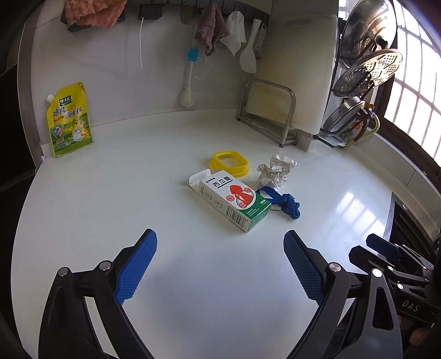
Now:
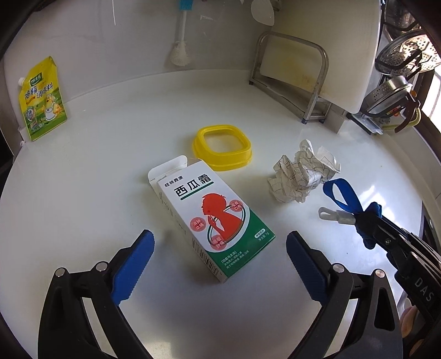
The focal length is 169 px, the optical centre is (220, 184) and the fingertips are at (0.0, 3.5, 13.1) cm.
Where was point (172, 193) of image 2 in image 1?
[212, 185]
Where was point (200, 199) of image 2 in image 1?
[228, 187]
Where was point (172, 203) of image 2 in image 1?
[213, 190]
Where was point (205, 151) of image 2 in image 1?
[221, 166]
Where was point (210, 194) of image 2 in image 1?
[233, 185]
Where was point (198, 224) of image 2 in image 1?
[230, 198]
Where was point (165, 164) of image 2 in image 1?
[199, 173]
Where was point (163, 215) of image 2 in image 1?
[203, 202]
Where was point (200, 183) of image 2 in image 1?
[225, 180]
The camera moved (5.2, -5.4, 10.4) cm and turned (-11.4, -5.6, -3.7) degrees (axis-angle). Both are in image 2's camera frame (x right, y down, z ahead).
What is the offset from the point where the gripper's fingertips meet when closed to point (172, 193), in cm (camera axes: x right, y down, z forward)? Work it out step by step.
In image 1: (212, 185)
Lens distortion: small
Corrected for the turn = (212, 185) rotated by (11.4, 5.6, 3.7) degrees = (230, 151)
Shift in x = 230 - 172 = 58 px
Pixels from centre = 230 - 220 = 10 px
Depth = (focal length * move right - pixels from centre * move ahead) / shift = (169 * 5.2 - 10 * 10.4) / 58 = (878.8 - 104) / 58 = 774.8 / 58 = 13.4 cm
Right of the camera = (x - centre x) * depth / focal length = (172 - 220) * 13.4 / 169 = -3.8 cm
Down from the camera = (y - centre y) * depth / focal length = (193 - 184) * 13.4 / 169 = 0.7 cm
From the fingertips = (right, down, depth) - fingertips = (-3.8, 0.7, 13.4) - (0.0, 3.5, 13.1) = (-3.8, -2.8, 0.3) cm
Between the fingers? no
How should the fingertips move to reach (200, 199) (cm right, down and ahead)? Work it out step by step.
In image 1: (228, 187)
Lens distortion: small
Corrected for the turn = (228, 187) rotated by (11.4, 5.6, 3.7) degrees = (246, 154)
Shift in x = 246 - 200 = 46 px
Pixels from centre = 246 - 220 = 26 px
Depth = (focal length * move right - pixels from centre * move ahead) / shift = (169 * 5.2 - 26 * 10.4) / 46 = (878.8 - 270.4) / 46 = 608.4 / 46 = 13.2 cm
Right of the camera = (x - centre x) * depth / focal length = (200 - 220) * 13.2 / 169 = -1.6 cm
Down from the camera = (y - centre y) * depth / focal length = (199 - 184) * 13.2 / 169 = 1.2 cm
From the fingertips = (right, down, depth) - fingertips = (-1.6, 1.2, 13.2) - (0.0, 3.5, 13.1) = (-1.6, -2.3, 0.1) cm
Between the fingers? no
